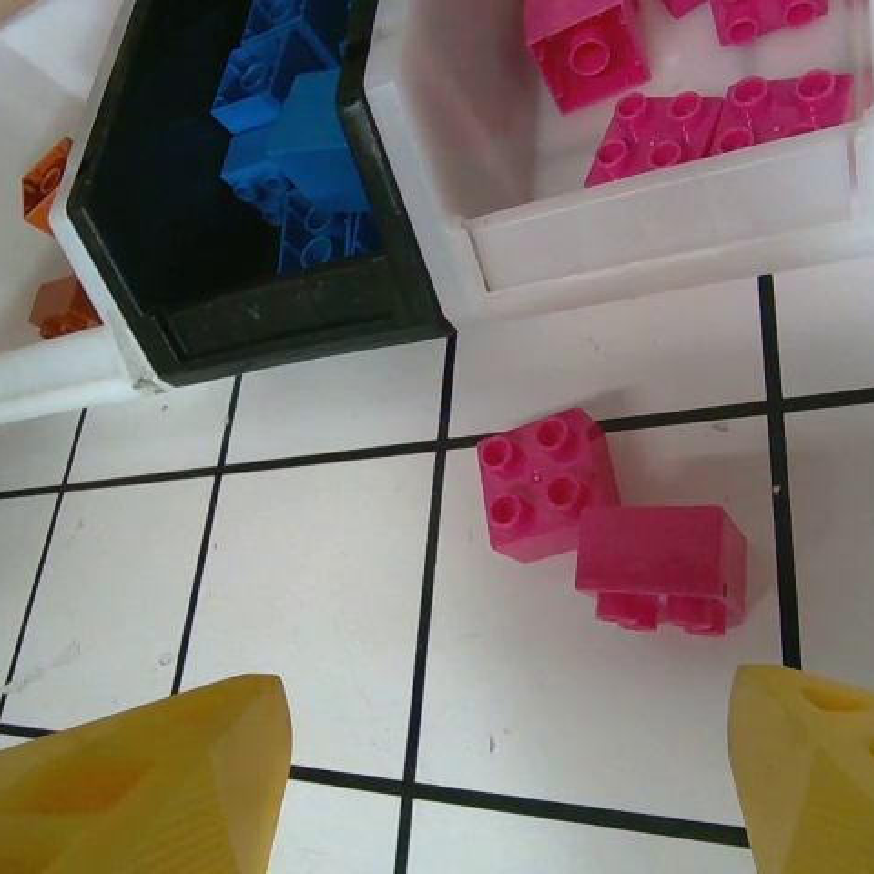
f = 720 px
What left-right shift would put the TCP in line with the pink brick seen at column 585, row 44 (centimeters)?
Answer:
2.7 cm to the right.
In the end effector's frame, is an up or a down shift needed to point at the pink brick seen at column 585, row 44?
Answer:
Up.
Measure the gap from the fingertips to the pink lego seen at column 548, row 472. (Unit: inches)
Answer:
3.8 in.
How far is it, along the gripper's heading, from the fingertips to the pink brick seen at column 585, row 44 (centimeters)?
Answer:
18.9 cm.
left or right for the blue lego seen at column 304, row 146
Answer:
Left.
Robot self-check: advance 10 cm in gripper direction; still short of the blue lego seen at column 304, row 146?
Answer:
Yes.
